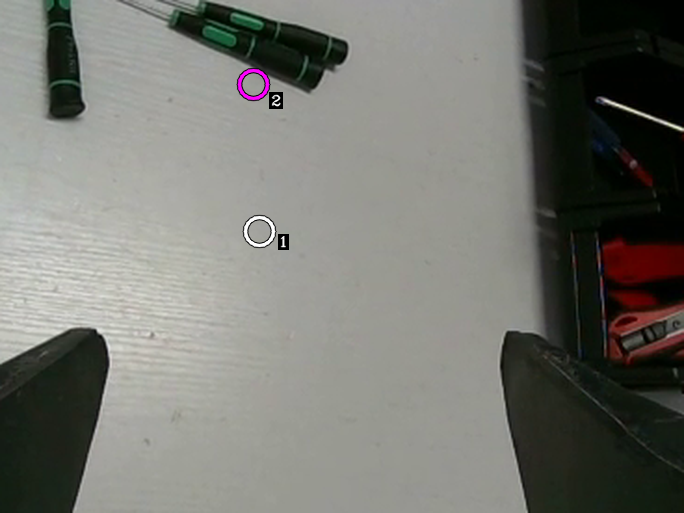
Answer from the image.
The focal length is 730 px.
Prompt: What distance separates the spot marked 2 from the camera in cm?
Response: Roughly 45.3 cm.

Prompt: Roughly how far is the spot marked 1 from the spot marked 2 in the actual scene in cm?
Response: Roughly 9.4 cm.

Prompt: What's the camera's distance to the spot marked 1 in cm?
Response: Roughly 43.1 cm.

